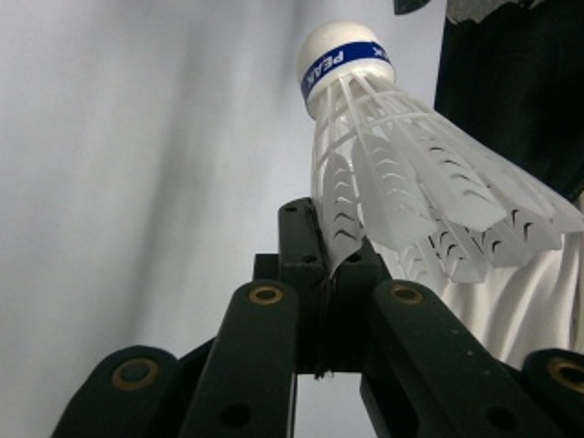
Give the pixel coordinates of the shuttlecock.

(400, 172)

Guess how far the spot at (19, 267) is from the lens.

18.5 centimeters

